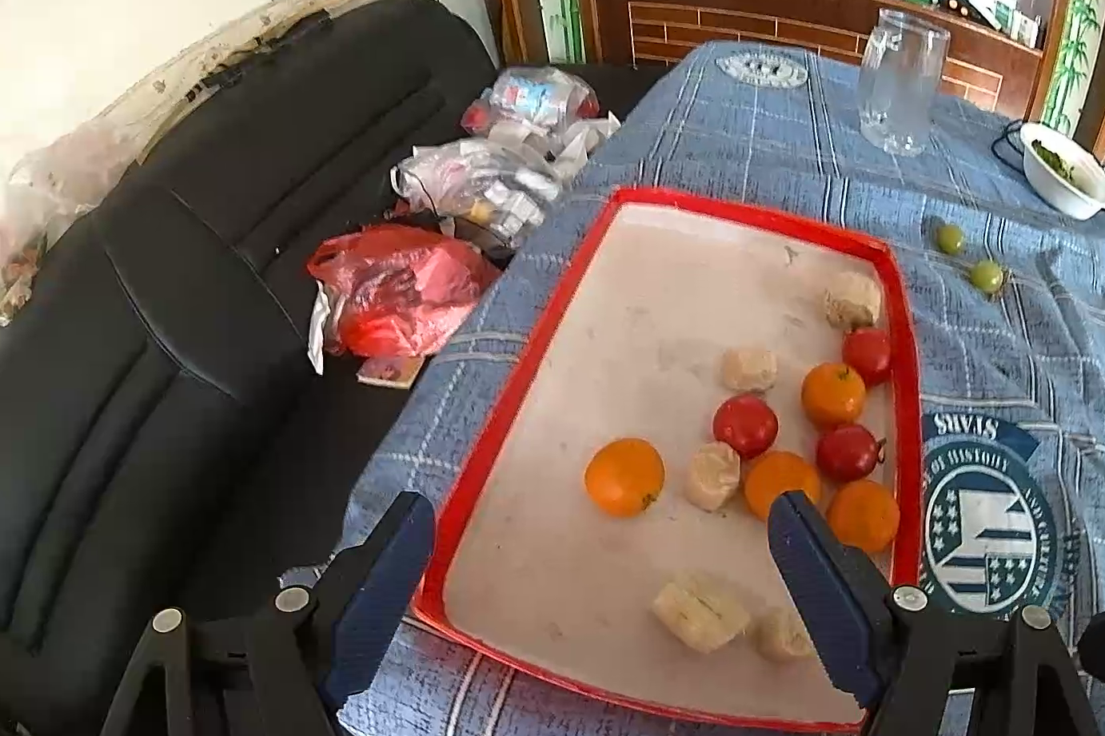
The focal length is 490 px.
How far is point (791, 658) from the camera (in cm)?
17.4
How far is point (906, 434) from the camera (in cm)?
21.9
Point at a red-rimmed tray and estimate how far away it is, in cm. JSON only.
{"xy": [547, 584], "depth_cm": 20.4}
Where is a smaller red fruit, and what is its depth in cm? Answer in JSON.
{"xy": [747, 425], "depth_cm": 22.1}
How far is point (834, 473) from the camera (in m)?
0.214
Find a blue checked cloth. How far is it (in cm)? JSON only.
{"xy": [805, 151], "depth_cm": 42.7}
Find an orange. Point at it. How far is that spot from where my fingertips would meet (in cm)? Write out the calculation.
Where the fingertips would meet: at (599, 492), depth ≈ 13.1 cm
Orange: at (627, 472), depth ≈ 20.5 cm
Ahead = object depth - fingertip depth = 20.5 - 13.1 = 7.4 cm
Right of the fingertips ≈ 1.2 cm
Down from the fingertips ≈ 1.1 cm
Total distance = √(ahead² + right² + down²) = √(7.4² + 1.2² + 1.1²) = 7.6 cm
